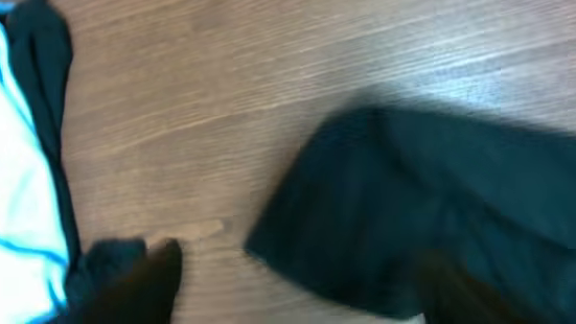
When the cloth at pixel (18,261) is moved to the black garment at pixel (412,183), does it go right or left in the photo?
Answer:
right
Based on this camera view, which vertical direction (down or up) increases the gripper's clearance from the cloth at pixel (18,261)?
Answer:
up
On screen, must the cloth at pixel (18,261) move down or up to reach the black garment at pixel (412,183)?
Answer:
up
